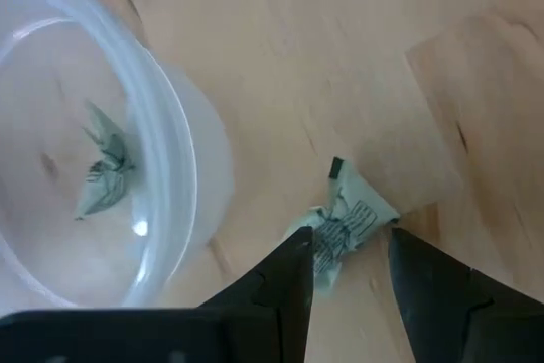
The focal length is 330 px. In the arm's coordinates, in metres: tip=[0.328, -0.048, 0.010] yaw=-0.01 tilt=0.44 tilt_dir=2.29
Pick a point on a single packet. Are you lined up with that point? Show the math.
Single packet: pixel (341, 224)
Spot straight below the gripper: (352, 240)
Error right in the picture ≈ -0.004 m
Error up in the picture ≈ 0.006 m
Picture right, in the arm's axes = (cos(yaw), sin(yaw)) = (cos(-0.01), sin(-0.01)) = (1.000, -0.010)
Picture up, in the arm's axes = (-sin(yaw), cos(yaw)) = (0.010, 1.000)
Move = error right × picture right + error up × picture up = -0.004 × (1.000, -0.010) + 0.006 × (0.010, 1.000) = (-0.004, 0.006) m
New position = tip + move = (0.328, -0.048) + (-0.004, 0.006) = (0.324, -0.042) m
Length of the move = √((-0.004)² + 0.006²) = 0.007 m
Lined up (within 0.02 m)? 0.007 < 0.02, so yes
